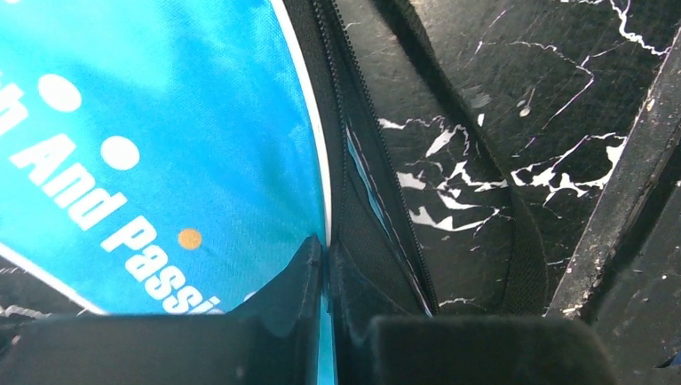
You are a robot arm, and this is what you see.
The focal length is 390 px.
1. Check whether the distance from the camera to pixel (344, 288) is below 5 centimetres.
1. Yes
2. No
2
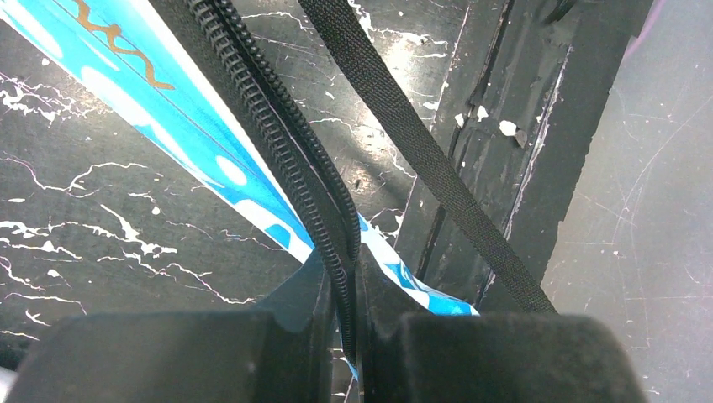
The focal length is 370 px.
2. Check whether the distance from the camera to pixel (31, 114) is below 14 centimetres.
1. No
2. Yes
1
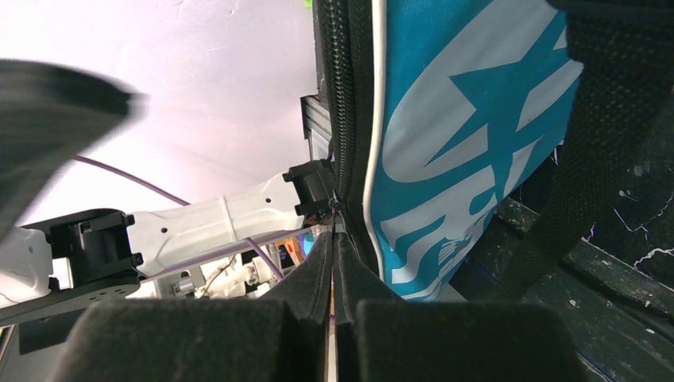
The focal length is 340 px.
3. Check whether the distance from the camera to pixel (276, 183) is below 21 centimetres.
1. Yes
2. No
2
